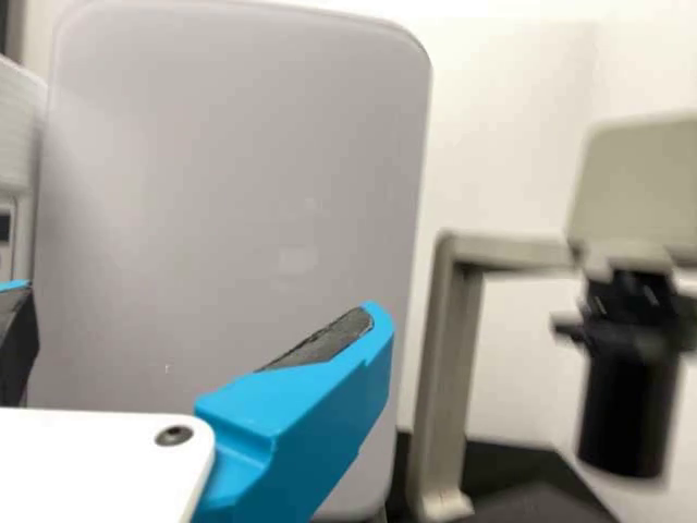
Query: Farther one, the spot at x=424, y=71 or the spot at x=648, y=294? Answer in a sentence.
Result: Of the two, the spot at x=424, y=71 and the spot at x=648, y=294, the farther is the spot at x=424, y=71.
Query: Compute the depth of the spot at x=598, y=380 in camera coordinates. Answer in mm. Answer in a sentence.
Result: The distance from the camera to the spot at x=598, y=380 comes out to 258 millimeters.
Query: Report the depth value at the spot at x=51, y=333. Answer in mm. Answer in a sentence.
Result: Along the camera's viewing axis, the spot at x=51, y=333 is 345 millimeters out.
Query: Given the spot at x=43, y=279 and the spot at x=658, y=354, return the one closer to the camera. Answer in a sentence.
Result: Of the spot at x=43, y=279 and the spot at x=658, y=354, nearest the camera position is the spot at x=658, y=354.
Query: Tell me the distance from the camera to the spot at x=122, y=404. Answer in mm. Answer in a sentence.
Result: The depth of the spot at x=122, y=404 is 351 millimeters.
